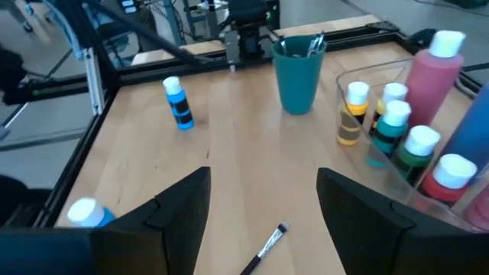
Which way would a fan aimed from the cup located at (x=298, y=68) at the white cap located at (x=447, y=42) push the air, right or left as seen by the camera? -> Right
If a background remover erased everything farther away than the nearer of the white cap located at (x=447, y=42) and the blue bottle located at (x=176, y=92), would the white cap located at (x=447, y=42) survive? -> Yes
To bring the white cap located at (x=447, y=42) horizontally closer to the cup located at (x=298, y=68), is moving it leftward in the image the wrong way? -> No
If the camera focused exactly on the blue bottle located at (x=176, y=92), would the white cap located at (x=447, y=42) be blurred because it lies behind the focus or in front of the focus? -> In front of the focus
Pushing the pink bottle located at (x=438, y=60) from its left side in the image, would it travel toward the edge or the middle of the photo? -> The edge
